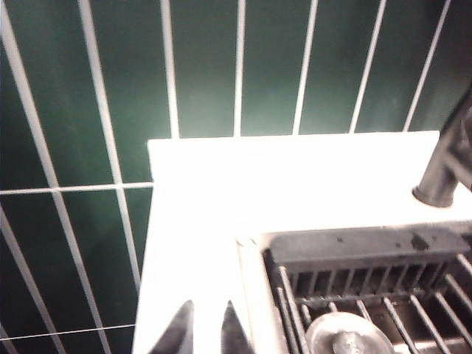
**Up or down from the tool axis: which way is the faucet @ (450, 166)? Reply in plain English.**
In the gripper frame, pointing straight at the faucet @ (450, 166) requires the gripper to move down.

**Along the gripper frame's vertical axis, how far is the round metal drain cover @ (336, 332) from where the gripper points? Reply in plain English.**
The up/down offset of the round metal drain cover @ (336, 332) from the tool axis, in the gripper frame, is 20.8 centimetres down.

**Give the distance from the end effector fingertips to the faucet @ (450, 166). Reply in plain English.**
The distance separating the faucet @ (450, 166) from the fingertips is 37.3 centimetres.

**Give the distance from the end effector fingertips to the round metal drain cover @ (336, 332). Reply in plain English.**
The distance separating the round metal drain cover @ (336, 332) from the fingertips is 27.4 centimetres.

